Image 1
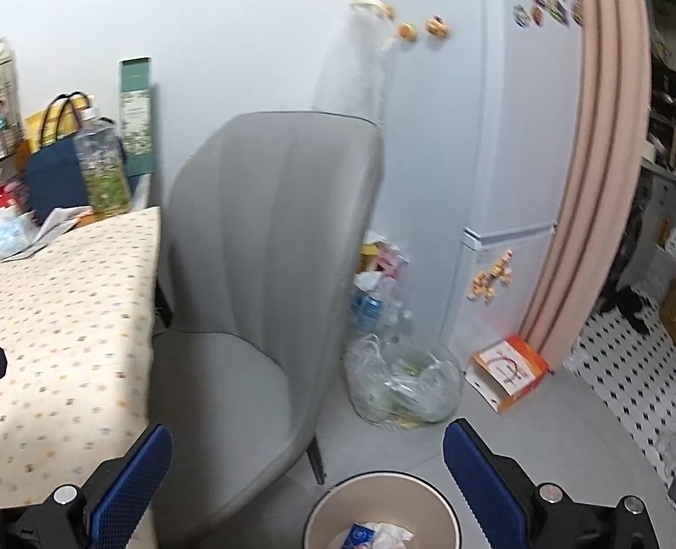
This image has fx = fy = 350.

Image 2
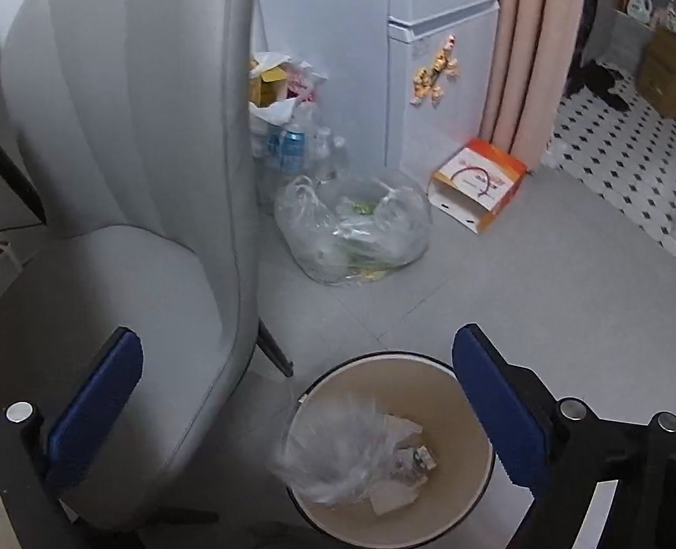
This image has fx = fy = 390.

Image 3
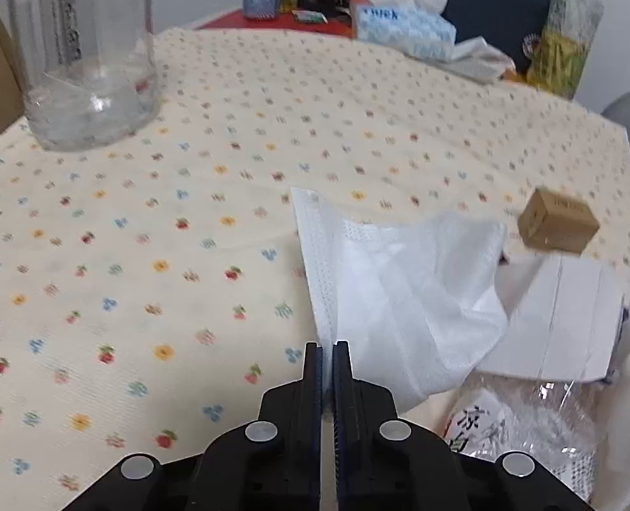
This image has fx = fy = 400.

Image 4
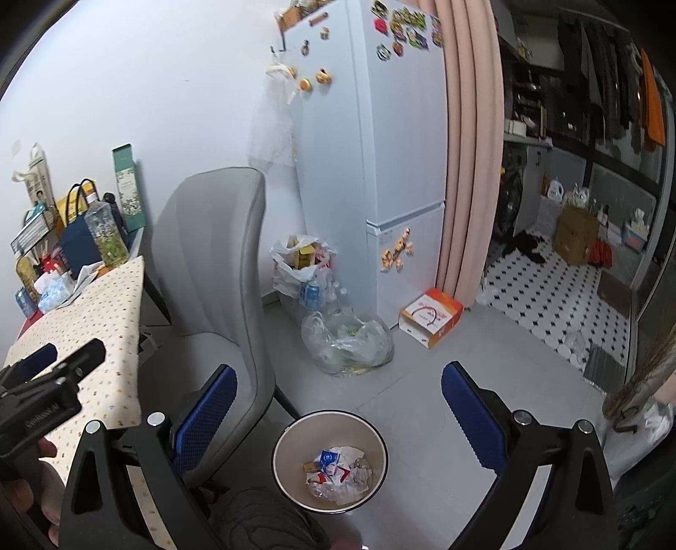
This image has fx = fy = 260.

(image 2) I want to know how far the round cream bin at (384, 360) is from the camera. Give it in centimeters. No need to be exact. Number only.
47

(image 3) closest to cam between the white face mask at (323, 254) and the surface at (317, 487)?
surface at (317, 487)

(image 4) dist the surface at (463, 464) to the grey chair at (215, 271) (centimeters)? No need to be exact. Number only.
101

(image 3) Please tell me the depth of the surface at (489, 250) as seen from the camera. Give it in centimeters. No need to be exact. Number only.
14

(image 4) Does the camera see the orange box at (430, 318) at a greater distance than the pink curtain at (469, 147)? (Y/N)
Y

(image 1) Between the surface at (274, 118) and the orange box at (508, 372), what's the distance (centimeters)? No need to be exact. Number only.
106

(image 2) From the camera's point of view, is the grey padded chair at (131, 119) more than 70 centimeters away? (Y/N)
N

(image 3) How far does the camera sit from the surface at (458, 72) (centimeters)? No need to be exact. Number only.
46

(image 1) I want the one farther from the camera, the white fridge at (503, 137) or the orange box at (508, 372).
orange box

